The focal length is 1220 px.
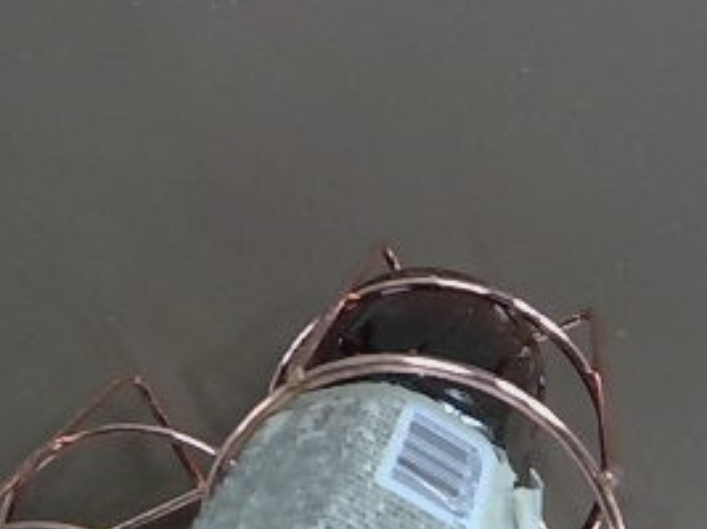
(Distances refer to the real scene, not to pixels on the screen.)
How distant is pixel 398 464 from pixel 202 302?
0.174 m

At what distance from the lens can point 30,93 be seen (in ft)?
1.211

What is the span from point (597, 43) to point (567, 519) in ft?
0.479

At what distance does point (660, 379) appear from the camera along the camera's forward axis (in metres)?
0.374

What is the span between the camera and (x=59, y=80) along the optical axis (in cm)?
36.8

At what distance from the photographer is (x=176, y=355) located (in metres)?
0.383

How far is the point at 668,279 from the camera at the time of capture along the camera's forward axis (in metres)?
0.368

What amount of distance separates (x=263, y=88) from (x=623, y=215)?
0.371 feet

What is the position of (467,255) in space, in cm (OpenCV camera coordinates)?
(3.4, -0.3, 37.0)

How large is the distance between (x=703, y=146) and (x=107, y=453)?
206 millimetres

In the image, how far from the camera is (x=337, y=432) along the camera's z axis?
22.3 centimetres

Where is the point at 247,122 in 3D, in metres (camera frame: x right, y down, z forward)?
(-0.032, -0.043, 0.367)

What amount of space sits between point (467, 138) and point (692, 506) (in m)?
0.132

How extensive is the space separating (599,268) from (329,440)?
16.9 centimetres

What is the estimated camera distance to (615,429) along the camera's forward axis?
0.378 m

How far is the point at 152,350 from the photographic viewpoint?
38.4 centimetres

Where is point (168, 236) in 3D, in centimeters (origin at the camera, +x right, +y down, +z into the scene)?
(-5.7, -0.9, 37.6)

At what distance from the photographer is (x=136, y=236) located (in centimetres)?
37.6
